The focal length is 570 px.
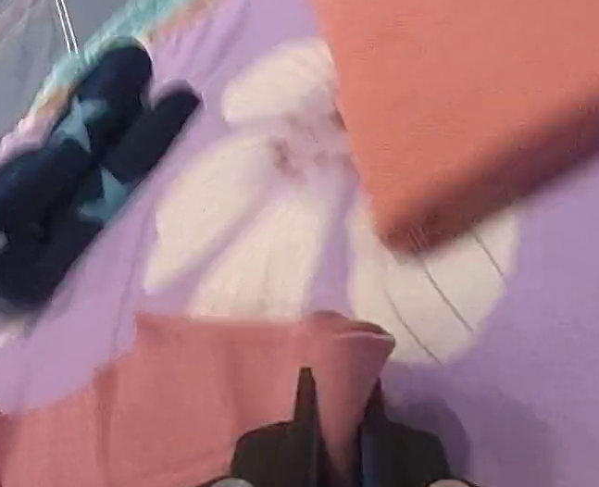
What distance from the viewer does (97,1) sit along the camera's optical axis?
0.744 meters

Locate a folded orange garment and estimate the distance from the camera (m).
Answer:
(565,20), 0.148 m

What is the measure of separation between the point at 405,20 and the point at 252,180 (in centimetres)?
8.9

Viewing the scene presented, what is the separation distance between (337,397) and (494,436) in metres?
0.034

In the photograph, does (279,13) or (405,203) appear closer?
(405,203)

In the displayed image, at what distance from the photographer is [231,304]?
0.609ft

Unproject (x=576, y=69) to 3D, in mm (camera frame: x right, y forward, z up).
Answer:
(71, 131, 45)

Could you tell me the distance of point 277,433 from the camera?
0.099 metres

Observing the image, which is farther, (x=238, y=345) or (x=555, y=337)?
(x=238, y=345)

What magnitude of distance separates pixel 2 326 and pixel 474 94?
0.406m

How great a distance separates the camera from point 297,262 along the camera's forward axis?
176 millimetres

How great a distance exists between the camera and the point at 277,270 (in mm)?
180

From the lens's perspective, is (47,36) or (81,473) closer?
(81,473)

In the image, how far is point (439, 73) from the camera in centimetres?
17.1

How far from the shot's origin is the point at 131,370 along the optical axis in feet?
0.670

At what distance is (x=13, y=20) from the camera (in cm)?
82.8

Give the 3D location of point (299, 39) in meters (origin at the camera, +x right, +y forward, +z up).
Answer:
(-0.001, 0.313, 0.117)

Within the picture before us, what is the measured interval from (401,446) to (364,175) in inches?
3.49
